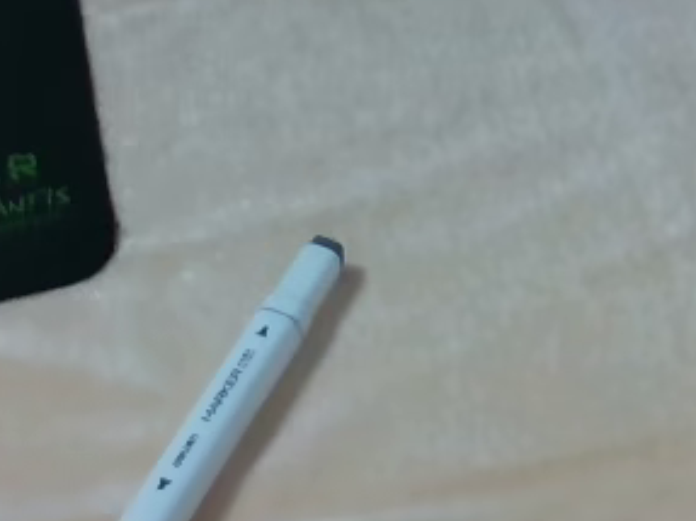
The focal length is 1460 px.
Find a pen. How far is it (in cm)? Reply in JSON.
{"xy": [212, 439], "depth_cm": 42.5}
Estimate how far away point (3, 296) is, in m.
0.481
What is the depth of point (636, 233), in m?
0.487
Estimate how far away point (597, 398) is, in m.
0.444
